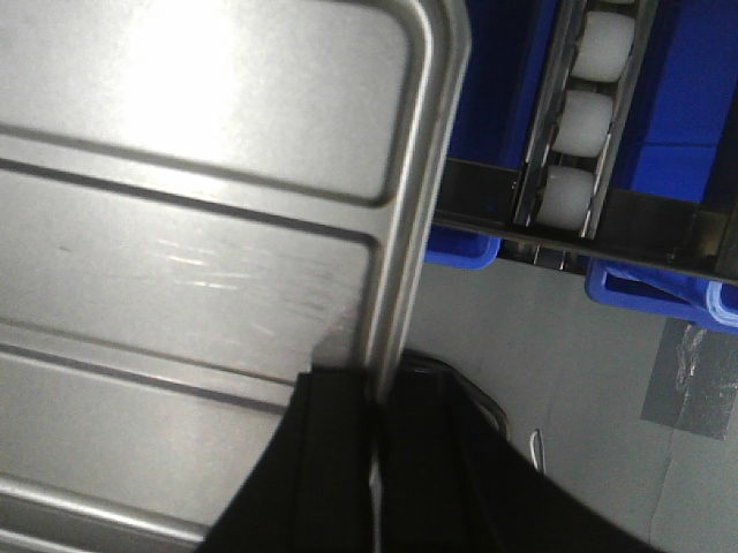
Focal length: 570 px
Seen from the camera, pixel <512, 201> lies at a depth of 293 millimeters.
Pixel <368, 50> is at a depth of 112 millimeters.
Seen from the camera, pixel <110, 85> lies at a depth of 119 millimeters.
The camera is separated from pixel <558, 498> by 74 millimeters.
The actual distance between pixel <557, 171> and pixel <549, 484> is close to 230 millimeters.
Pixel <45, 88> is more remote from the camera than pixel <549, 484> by 43 millimeters.
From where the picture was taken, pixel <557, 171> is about 284 millimeters away.
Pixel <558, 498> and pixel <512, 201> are 232 millimeters apart.
